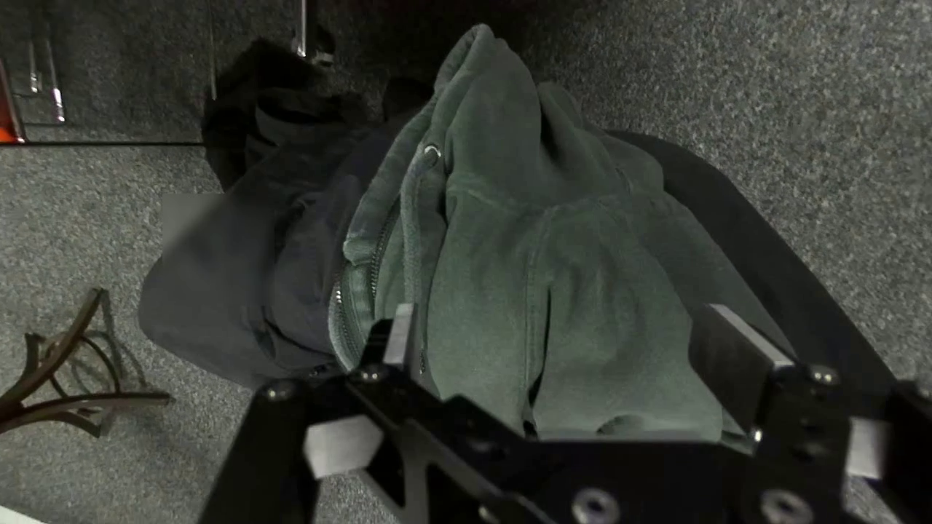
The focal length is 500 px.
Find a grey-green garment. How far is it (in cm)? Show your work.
Location: (542, 249)
Edges: (379, 170), (722, 417)
Size in the image = √((722 - 379)² + (417 - 170)²) = 423 px
Actual size ≈ 23.8 cm
Distance from the camera = focal length · actual size / size in the image = 500 · 23.8 / 423 = 28.1 cm
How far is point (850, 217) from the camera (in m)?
0.879
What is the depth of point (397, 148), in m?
0.338
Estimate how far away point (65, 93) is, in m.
1.261
